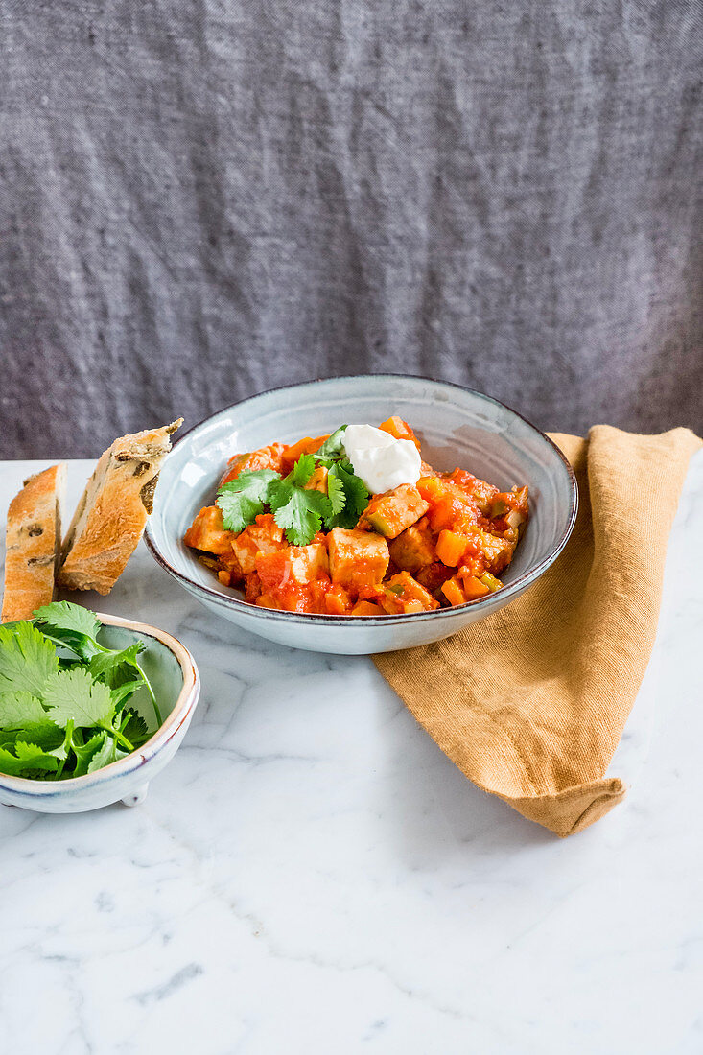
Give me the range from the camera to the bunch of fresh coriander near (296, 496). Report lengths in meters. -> Around 0.600 m.
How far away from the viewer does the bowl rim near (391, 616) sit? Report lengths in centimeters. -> Around 52.3 cm.
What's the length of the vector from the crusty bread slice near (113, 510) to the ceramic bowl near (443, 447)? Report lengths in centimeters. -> Around 19.4 cm.
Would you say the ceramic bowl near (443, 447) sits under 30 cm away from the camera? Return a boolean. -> False
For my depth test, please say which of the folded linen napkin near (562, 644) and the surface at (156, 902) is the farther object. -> The folded linen napkin near (562, 644).
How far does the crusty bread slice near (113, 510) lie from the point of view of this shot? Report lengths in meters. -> Around 0.585 m.
